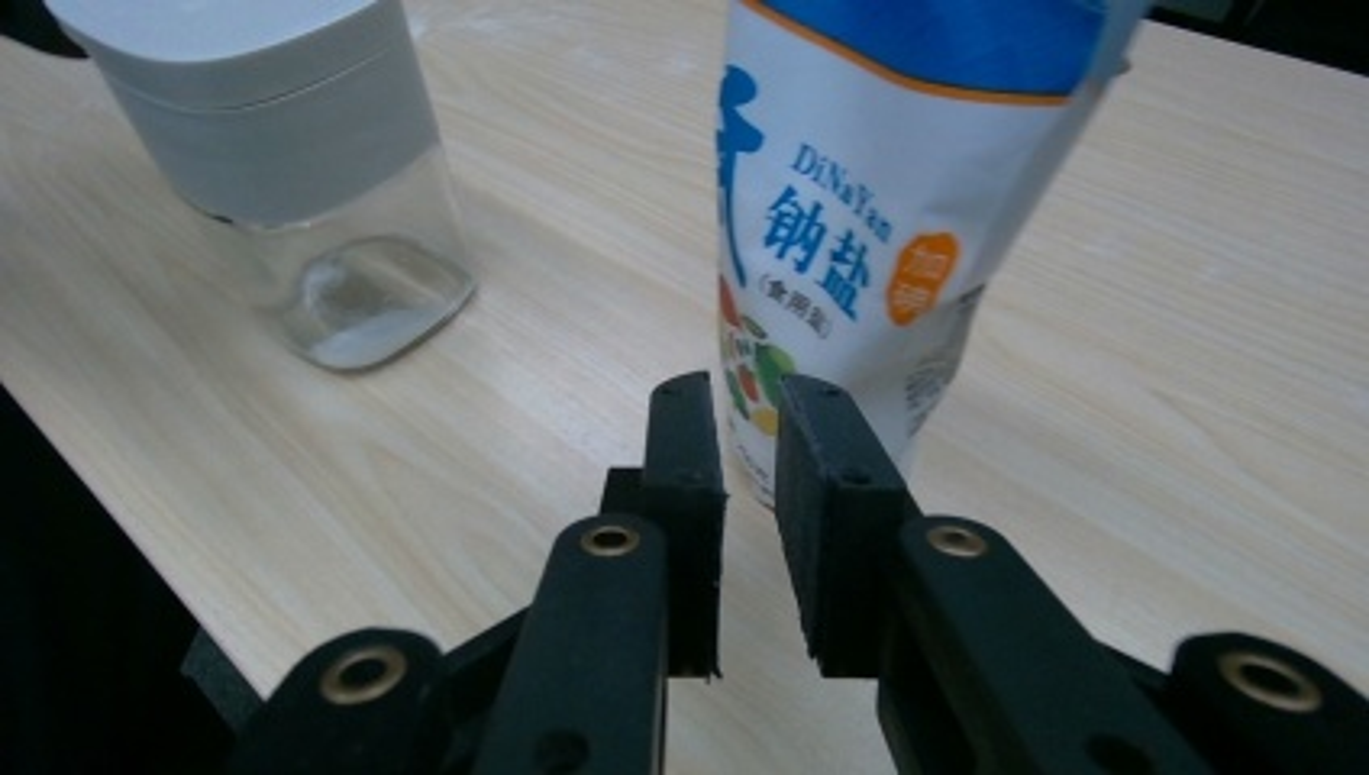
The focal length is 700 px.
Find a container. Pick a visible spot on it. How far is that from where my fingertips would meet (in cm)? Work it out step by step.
Where the fingertips would meet: pixel (738, 427), depth ≈ 11.2 cm
Container: pixel (266, 111), depth ≈ 17.7 cm
Forward = object depth - fingertip depth = 17.7 - 11.2 = 6.5 cm
Right of the fingertips ≈ -11.5 cm
Down from the fingertips ≈ -7.6 cm
Total distance = √(forward² + right² + down²) = √(6.5² + (-11.5)² + (-7.6)²) = 15.2 cm
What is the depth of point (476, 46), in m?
0.417
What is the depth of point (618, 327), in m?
0.268
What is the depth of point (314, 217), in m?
0.202
